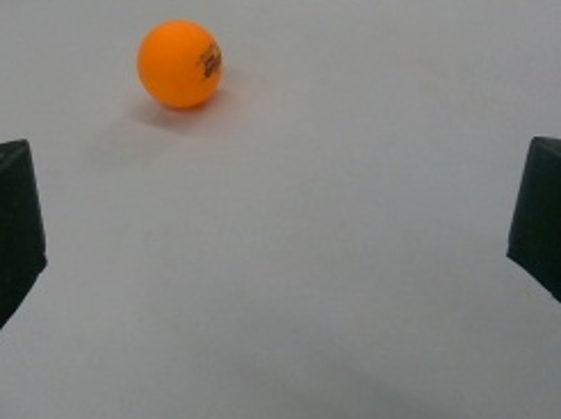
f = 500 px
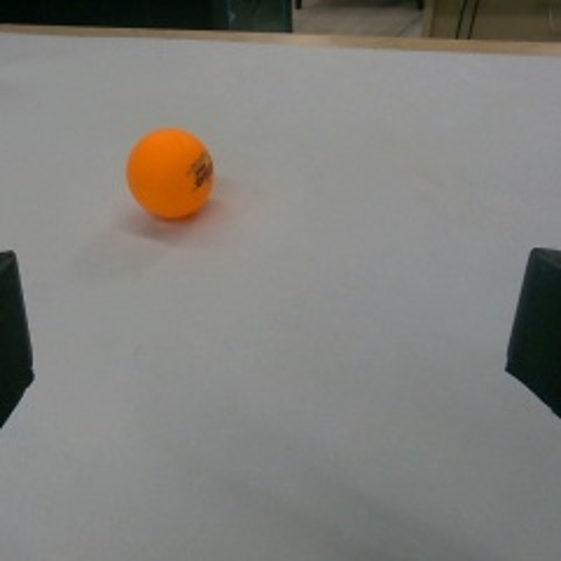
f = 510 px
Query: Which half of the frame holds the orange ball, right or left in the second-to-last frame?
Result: Left.
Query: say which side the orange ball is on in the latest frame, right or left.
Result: Left.
